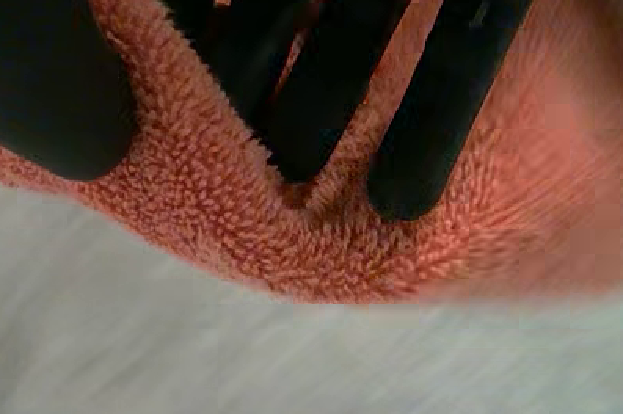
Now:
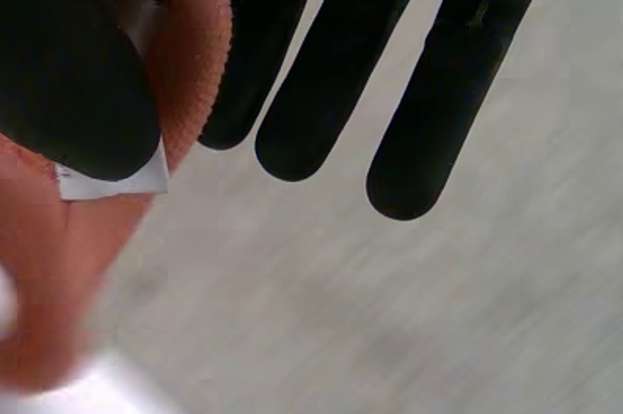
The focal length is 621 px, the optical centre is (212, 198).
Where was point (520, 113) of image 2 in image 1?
[488, 343]
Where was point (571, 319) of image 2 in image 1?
out of view
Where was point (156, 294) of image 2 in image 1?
out of view
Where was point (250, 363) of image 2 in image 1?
out of view
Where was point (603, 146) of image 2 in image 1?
[565, 374]
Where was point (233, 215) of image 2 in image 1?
out of view
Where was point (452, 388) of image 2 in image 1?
out of view
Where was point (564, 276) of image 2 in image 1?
out of view
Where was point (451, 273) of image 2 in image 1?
out of view
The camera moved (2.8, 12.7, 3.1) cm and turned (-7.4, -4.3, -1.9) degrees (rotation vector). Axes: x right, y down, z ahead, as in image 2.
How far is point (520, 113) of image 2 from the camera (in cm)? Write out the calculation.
Same point in image 1: (488, 343)
Lens distortion: small
Corrected for the turn = (488, 343) rotated by (7.4, 4.3, 1.9) degrees = (535, 274)
Parallax in y = 274 - 113 = 161 px
Pixels from centre = 274 - 198 = 76 px
Depth = (focal length * move down - pixels from centre * move ahead) / parallax = (621 * 12.7 - 76 * 3.1) / 161 = (7886.7 - 235.6) / 161 = 7651.1 / 161 = 47.5 cm
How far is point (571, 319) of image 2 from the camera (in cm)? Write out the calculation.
Same point in image 1: out of view, so can't triangulate
Depth by eye: about 45.4 cm
